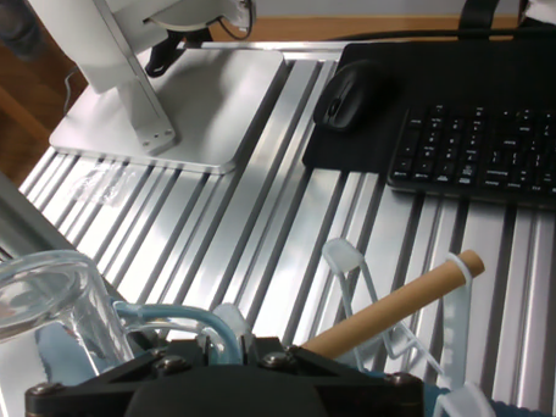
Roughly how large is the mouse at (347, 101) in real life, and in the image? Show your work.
Actual size: about 9.8 cm
Edges: (322, 127), (383, 66)
Size in the image = sqrt((383 - 322)^2 + (127 - 66)^2) = 86 px
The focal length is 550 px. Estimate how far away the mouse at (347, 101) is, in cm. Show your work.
Distance = focal length * actual size / size in the image = 550 * 9.8 / 86 = 62.7 cm
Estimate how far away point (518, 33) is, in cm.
63.7
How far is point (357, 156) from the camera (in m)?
0.586
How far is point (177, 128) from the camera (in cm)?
68.3
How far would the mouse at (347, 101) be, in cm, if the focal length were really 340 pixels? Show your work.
Distance = focal length * actual size / size in the image = 340 * 9.8 / 86 = 38.7 cm
